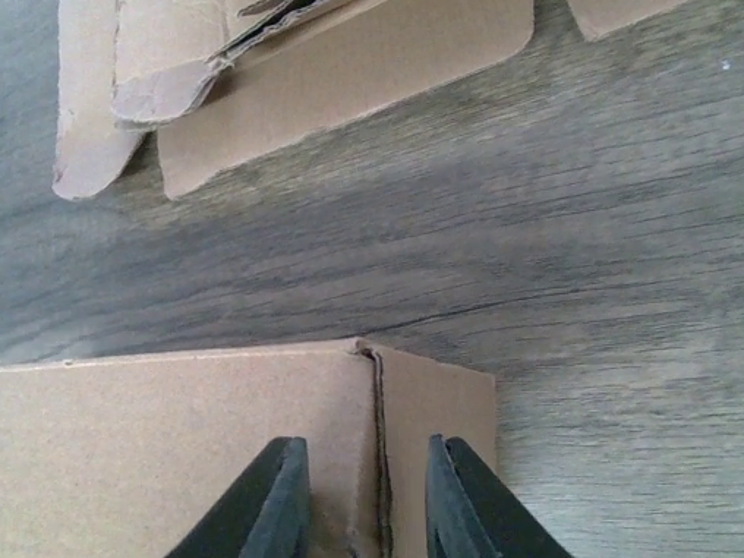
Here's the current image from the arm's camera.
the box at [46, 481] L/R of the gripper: Left.
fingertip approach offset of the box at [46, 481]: 2 cm.
